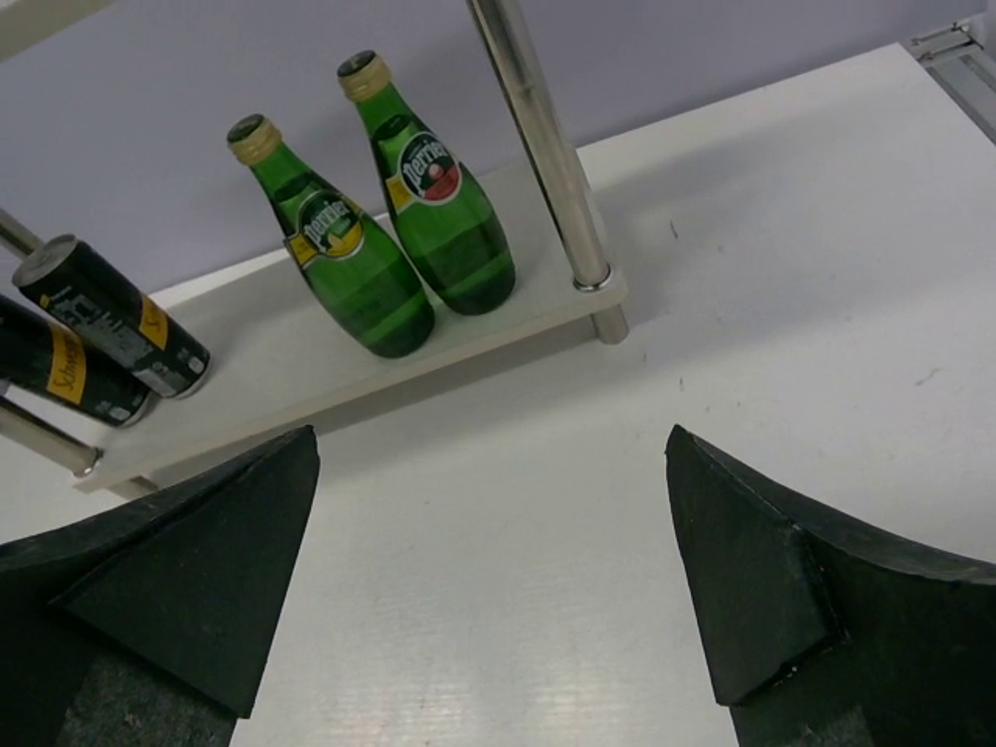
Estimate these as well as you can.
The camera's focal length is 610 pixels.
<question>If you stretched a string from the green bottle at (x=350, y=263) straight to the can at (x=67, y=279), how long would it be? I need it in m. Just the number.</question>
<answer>0.219</answer>
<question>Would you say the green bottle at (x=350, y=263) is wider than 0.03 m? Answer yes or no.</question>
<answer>Yes.</answer>
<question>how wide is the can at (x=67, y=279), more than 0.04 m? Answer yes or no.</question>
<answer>Yes.</answer>
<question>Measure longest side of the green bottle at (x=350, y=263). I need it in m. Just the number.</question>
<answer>0.185</answer>
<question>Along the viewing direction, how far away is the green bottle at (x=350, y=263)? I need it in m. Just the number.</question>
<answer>0.392</answer>
